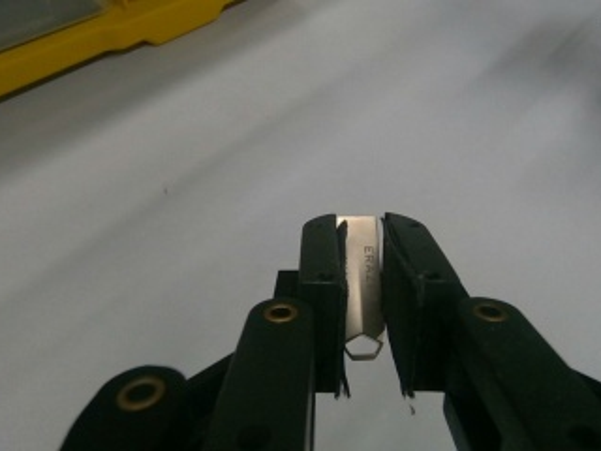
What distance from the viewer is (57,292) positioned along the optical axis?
0.608ft

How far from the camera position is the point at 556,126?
0.270 meters

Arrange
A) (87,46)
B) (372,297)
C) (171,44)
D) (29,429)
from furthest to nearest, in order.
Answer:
(171,44), (87,46), (29,429), (372,297)

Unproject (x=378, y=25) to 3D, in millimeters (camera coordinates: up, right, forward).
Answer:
(154, 60, 311)

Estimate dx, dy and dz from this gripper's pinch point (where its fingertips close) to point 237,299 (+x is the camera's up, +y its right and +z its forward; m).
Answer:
(-0.027, -0.043, 0.077)

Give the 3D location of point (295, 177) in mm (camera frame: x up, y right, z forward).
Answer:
(27, -2, 229)

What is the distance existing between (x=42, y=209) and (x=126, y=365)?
3.65 inches

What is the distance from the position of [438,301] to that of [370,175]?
16.9 centimetres

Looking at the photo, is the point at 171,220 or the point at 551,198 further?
the point at 551,198

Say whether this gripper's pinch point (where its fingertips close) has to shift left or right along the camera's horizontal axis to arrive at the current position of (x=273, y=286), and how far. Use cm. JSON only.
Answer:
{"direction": "left", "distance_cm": 2.7}

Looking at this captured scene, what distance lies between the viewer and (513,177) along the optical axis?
0.243m

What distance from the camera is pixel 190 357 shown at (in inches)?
6.90

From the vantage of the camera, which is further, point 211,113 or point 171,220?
point 211,113

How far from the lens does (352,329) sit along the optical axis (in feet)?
0.281

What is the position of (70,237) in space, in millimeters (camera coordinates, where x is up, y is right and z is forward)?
(-6, -110, 199)

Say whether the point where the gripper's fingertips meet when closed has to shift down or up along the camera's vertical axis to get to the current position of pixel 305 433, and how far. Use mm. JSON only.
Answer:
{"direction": "down", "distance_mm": 18}

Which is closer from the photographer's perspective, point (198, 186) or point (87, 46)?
point (198, 186)

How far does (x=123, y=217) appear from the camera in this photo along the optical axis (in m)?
0.208

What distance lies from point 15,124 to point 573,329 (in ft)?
1.033

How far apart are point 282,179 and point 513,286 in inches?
5.31

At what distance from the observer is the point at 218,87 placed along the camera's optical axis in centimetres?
26.1

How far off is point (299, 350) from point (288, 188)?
0.551ft

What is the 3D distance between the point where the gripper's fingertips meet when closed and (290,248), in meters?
0.095

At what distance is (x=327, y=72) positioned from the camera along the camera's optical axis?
0.278 metres

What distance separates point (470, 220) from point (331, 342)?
0.173m

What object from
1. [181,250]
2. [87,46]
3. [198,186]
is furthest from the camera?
[87,46]

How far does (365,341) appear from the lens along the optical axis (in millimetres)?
88
